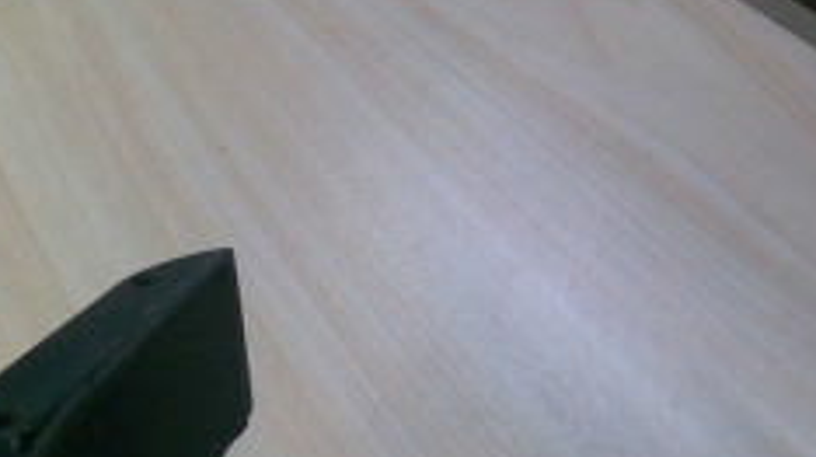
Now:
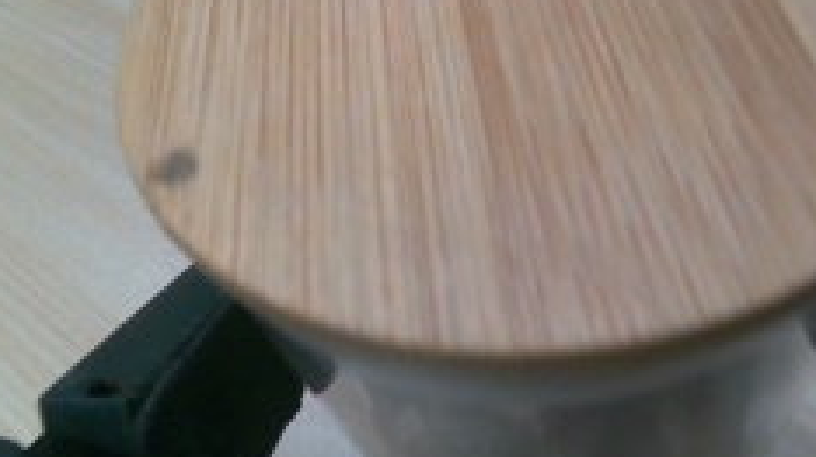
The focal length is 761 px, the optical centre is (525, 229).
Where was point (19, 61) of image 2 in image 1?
[550, 212]
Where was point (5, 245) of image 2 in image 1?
out of view
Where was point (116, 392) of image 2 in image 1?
on the gripper
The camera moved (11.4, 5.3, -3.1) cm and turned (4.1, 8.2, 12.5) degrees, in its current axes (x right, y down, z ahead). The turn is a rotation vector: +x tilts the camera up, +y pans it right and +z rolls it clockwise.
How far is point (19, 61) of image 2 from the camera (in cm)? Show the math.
In image 1: (550, 212)
Lens distortion: small
Without the rotation = (550, 212) rotated by (-4.1, -8.2, -12.5) degrees = (443, 273)
Shift in x = 443 − 19 = 424 px
Pixels from centre = 443 − 525 = -82 px
Depth = (focal length × move right − pixels from centre × move ahead) ÷ shift = (761 × 11.4 − (-82) × (-3.1)) ÷ 424 = (8675.4 − 254.2) ÷ 424 = 8421.2 ÷ 424 = 19.9 cm
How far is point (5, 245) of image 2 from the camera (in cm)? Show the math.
In image 1: out of view, so can't triangulate
Estimated depth ≈ 16.1 cm
